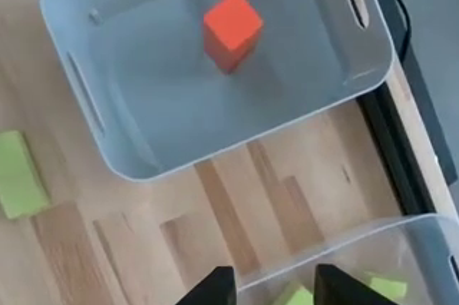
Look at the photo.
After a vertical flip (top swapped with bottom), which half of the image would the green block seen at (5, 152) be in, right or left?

left

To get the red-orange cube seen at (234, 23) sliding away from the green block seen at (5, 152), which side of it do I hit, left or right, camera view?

left

